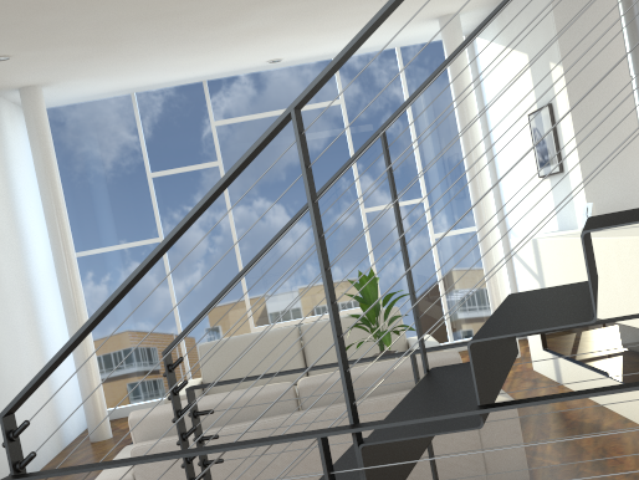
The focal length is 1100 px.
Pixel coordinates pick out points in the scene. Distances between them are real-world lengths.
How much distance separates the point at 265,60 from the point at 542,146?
2.29m

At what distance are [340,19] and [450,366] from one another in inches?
174

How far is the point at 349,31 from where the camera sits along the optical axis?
753 cm

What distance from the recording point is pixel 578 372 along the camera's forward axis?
5.73m

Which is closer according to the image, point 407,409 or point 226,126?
point 407,409

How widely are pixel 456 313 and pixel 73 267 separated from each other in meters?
2.96

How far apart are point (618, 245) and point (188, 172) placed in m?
4.56

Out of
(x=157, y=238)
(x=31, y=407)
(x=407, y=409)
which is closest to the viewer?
(x=407, y=409)

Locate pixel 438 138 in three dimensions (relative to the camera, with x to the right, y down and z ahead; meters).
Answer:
(0.93, -0.79, 8.59)

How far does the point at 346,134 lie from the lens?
28.1 feet

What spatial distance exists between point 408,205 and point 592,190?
8.54 feet

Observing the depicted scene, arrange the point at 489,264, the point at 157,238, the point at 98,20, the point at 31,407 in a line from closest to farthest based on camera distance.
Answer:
1. the point at 98,20
2. the point at 31,407
3. the point at 489,264
4. the point at 157,238

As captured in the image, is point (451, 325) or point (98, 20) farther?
point (451, 325)

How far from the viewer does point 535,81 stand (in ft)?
22.4

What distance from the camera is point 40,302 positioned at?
25.0ft

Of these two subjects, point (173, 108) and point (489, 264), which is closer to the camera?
point (489, 264)

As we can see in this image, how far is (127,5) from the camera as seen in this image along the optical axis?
18.7 ft

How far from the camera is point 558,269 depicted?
5759 millimetres

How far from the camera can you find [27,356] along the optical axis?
7.01 m

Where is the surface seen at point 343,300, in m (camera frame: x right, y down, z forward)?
(0.19, 0.47, 8.57)

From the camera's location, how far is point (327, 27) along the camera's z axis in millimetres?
7257

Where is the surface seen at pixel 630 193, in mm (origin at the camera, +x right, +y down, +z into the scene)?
(1739, -262, 6075)

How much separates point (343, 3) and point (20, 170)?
2703mm
